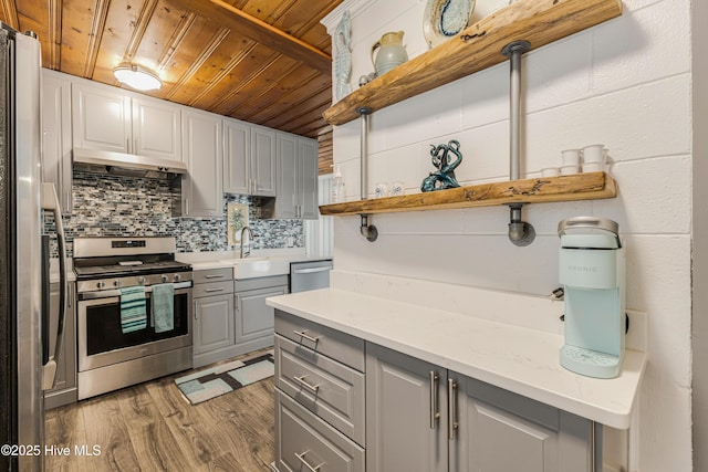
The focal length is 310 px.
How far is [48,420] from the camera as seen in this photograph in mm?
2037

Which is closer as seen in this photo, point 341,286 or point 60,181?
point 341,286

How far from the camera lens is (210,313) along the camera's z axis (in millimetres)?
2879

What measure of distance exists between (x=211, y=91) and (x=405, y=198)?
7.56 feet

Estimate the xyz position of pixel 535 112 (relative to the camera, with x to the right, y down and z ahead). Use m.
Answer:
(0.66, -0.45, 1.13)

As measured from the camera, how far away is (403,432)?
1008mm

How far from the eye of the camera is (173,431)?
195 cm

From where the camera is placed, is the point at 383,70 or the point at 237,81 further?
the point at 237,81

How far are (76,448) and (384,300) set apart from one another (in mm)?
1960

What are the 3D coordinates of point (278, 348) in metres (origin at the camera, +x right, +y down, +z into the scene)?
(-0.37, 0.55, 1.54)

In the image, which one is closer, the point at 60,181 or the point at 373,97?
the point at 373,97

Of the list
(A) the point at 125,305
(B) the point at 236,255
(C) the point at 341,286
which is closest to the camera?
(C) the point at 341,286

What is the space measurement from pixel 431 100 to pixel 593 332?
1.14 metres

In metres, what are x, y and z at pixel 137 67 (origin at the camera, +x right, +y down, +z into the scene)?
(-1.55, -1.21, 2.26)

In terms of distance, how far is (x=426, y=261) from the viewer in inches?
58.9

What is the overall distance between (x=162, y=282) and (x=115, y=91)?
1663mm

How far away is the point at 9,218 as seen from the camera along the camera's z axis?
2.83 ft

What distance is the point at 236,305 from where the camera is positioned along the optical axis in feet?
9.99

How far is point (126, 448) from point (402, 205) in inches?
81.8

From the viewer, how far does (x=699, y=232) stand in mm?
829

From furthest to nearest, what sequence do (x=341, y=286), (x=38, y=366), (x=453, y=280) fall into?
(x=341, y=286), (x=453, y=280), (x=38, y=366)

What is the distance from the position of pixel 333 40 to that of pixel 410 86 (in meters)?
0.85

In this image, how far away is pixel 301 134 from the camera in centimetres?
397
